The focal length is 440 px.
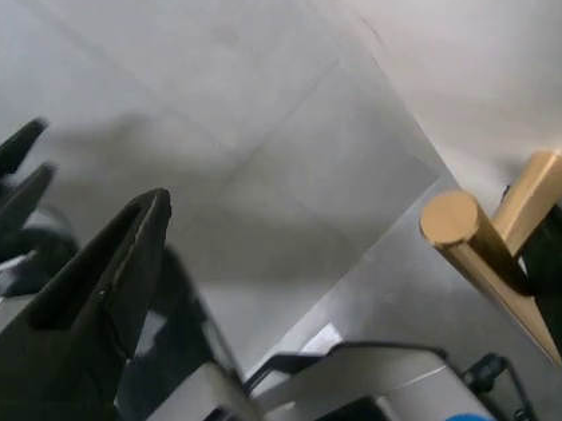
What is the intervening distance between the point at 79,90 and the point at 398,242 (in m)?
0.614

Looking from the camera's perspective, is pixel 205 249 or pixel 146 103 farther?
pixel 205 249

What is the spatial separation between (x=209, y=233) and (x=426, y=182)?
42.4 centimetres

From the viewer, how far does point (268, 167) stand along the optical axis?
0.722 m

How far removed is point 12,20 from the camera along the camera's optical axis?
49.1cm

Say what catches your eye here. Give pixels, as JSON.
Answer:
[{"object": "door handle", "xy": [487, 239]}]

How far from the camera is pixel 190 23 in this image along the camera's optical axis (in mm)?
537

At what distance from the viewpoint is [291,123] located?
68.2 cm

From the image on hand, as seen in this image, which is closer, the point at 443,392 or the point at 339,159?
the point at 443,392

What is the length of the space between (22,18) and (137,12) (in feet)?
0.397

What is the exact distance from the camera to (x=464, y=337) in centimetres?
70.9

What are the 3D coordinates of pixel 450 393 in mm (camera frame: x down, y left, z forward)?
(229, -212, 531)

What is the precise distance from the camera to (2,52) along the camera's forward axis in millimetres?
506

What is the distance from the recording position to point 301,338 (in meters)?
0.962

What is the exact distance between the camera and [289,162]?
2.392 feet

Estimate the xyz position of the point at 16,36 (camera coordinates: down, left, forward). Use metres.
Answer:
(-0.194, 0.294, 0.501)

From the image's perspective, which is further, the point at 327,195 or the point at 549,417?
the point at 327,195

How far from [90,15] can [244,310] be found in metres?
0.615
